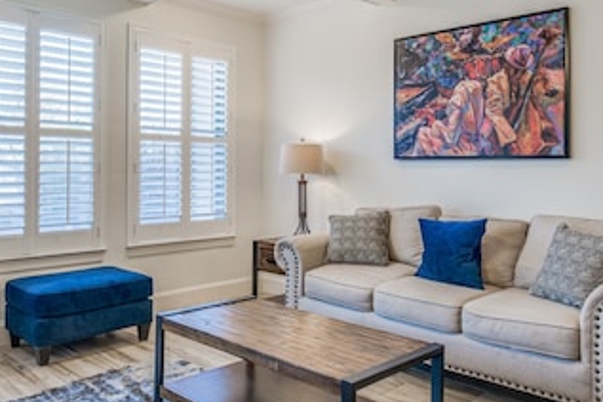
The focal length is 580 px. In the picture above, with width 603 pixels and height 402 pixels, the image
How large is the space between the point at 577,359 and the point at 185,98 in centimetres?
354

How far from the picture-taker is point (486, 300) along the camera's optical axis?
343cm

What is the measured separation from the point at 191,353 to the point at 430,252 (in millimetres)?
1719

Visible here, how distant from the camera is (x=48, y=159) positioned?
415 centimetres

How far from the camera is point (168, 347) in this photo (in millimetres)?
4062

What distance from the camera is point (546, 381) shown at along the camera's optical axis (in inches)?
122

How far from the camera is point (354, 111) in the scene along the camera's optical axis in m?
5.08

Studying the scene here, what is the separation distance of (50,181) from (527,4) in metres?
3.61

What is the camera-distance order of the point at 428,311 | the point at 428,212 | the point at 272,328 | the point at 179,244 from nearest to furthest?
the point at 272,328
the point at 428,311
the point at 428,212
the point at 179,244

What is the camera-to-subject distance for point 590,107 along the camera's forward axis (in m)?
3.83

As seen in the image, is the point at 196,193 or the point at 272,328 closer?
the point at 272,328

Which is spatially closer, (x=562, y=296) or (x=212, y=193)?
(x=562, y=296)

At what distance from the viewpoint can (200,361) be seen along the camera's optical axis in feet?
12.4

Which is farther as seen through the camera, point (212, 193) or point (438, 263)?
point (212, 193)

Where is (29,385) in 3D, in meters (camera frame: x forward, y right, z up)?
(3.33, -1.59, -1.07)

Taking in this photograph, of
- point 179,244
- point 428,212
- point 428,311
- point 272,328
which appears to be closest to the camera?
point 272,328

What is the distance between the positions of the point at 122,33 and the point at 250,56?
143cm

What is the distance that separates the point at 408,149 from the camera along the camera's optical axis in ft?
15.4

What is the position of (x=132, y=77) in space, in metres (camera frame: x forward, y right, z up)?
(4.63, -1.40, 1.02)

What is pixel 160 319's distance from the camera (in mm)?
3049

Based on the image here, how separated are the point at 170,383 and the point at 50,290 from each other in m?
1.14

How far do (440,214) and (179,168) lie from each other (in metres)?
2.23

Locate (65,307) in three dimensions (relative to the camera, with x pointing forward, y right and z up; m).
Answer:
(3.69, -1.53, -0.68)
